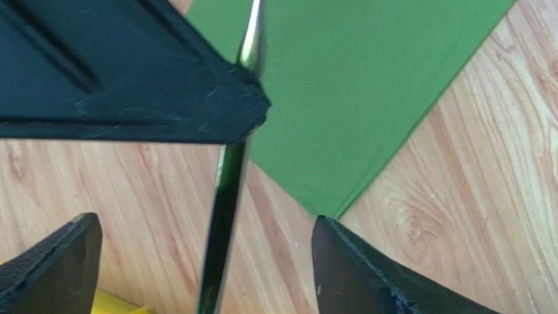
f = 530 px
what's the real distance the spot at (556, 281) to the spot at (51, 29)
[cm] It comes to 31.0 centimetres.
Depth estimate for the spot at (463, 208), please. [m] It's roughly 0.339 metres from the lens.
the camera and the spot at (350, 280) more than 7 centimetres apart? yes
